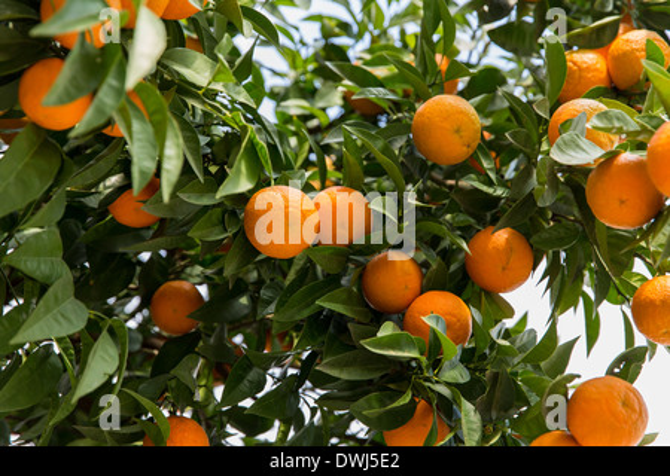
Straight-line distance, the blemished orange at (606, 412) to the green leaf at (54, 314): 51.4 centimeters.
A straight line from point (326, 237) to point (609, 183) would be 31.0 centimeters long.
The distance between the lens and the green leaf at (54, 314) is 98.4 centimeters.
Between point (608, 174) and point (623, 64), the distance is 32.7 centimeters.
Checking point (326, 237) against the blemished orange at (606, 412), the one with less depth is the blemished orange at (606, 412).
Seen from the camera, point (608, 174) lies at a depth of 103.2 centimeters.
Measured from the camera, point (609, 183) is 103.0 centimeters away.
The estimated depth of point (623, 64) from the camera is 131.1 centimeters.
